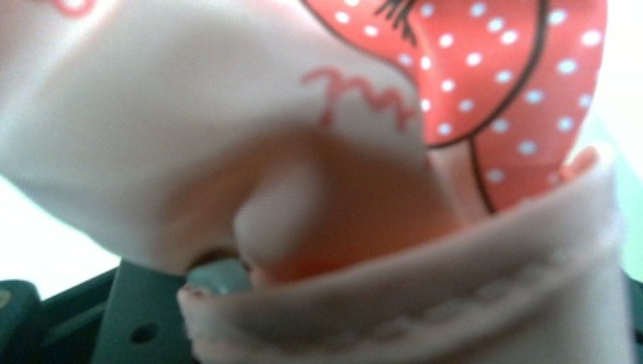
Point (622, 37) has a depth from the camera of 261 mm.
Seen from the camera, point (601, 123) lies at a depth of 240 mm.
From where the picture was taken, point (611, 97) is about 246 mm away.
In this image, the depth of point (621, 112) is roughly 242 mm.
